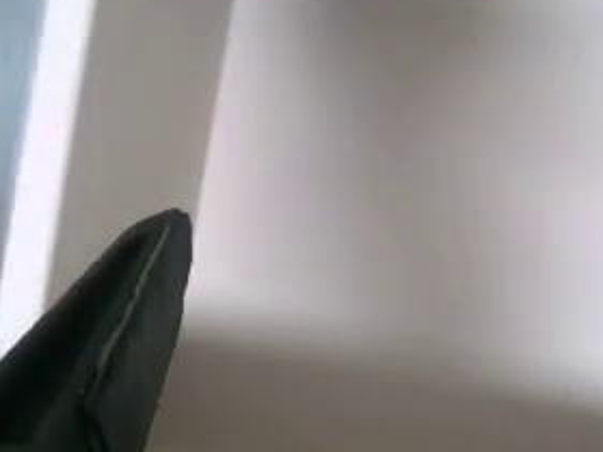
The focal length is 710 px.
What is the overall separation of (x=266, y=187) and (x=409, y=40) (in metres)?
0.112

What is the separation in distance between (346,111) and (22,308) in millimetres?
198

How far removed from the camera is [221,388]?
0.404m

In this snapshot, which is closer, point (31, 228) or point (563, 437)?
point (31, 228)

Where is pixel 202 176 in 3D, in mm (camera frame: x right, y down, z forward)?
(-53, -27, 401)

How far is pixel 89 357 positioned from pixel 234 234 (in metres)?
0.306

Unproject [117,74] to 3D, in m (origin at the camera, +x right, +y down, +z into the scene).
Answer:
(-0.071, -0.060, 0.294)

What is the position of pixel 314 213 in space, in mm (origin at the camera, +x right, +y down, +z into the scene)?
(8, -7, 395)

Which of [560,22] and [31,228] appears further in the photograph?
[560,22]

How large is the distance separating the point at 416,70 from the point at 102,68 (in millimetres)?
173

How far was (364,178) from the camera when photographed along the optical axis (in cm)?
38.9

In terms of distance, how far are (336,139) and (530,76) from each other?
0.365 feet

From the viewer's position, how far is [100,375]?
0.311 ft

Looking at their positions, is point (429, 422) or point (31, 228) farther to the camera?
point (429, 422)

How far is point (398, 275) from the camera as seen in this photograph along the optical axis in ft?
1.266

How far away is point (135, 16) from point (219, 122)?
109mm

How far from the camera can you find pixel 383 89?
38.7 centimetres

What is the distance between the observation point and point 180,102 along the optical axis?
0.356 m

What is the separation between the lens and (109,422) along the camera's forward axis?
0.317 feet

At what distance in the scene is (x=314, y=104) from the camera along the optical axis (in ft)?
1.291

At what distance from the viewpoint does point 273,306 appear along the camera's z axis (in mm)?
400
